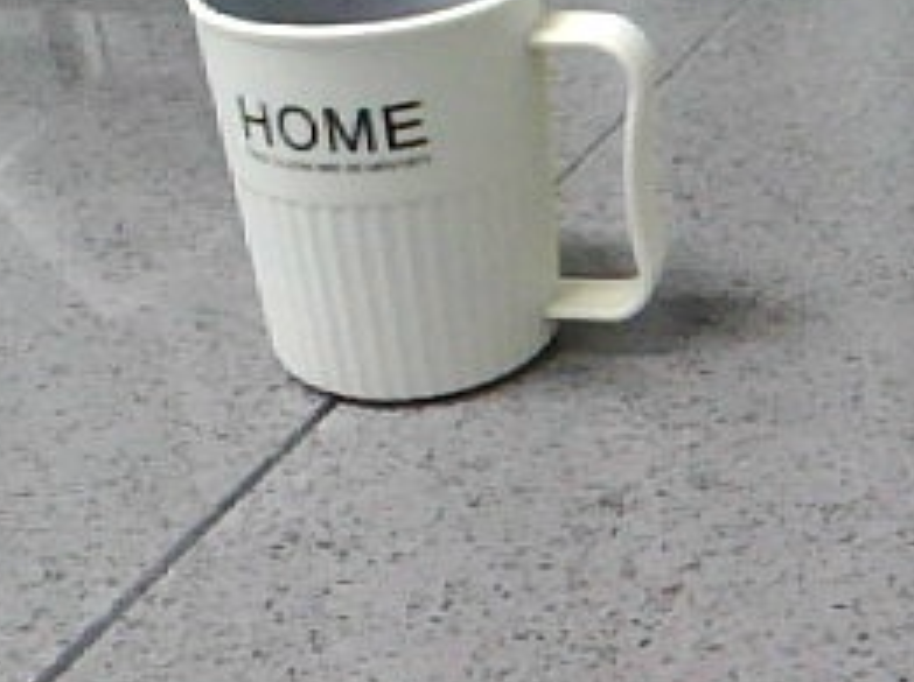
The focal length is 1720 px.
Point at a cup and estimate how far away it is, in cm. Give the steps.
Location: (379, 50)
Edge pixels: (239, 196), (654, 96)
Span in the image = sqrt((654 - 239)^2 + (196 - 96)^2) = 427 px
True span: about 10.0 cm
Depth = focal length * true span / span in the image = 1720 * 10.0 / 427 = 40.3 cm
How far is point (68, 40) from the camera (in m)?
0.679
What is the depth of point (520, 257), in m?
0.415
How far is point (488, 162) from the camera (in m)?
0.394
